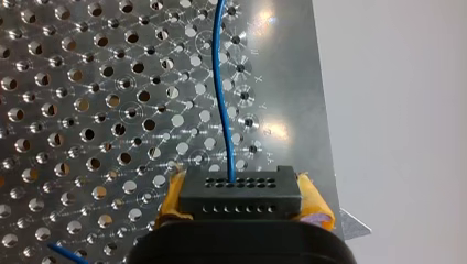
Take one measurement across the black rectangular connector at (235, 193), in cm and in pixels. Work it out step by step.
Actual size ~ 3.9 cm
Endpoints: (179, 194), (299, 192)
Apparent size = sqrt((299 - 179)**2 + (194 - 192)**2) = 120 px
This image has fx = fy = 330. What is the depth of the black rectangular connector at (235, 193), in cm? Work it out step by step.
Distance from the camera = focal length * actual size / apparent size = 330 * 3.9 / 120 = 10.7 cm
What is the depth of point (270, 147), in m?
0.247
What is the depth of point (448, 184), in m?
0.294
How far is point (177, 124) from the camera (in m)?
0.232
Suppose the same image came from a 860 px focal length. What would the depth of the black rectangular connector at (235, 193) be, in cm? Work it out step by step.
Distance from the camera = focal length * actual size / apparent size = 860 * 3.9 / 120 = 27.9 cm
